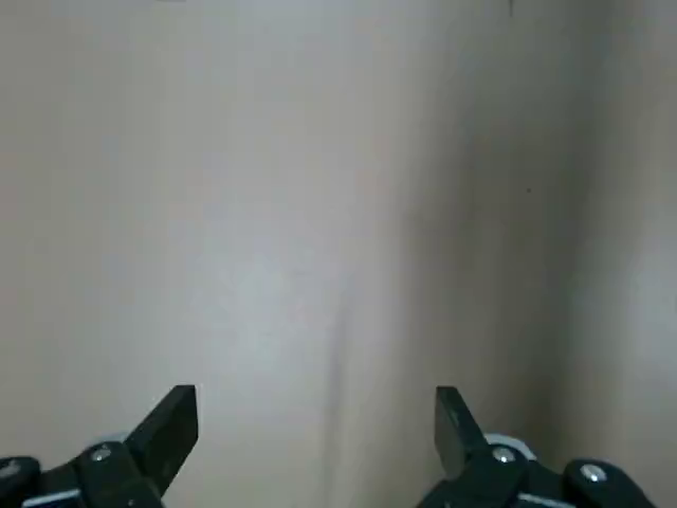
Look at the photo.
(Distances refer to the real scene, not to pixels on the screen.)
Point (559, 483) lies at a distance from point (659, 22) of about 767 millimeters.
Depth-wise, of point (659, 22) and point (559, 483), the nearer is point (559, 483).
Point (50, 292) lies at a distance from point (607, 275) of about 876 millimeters.
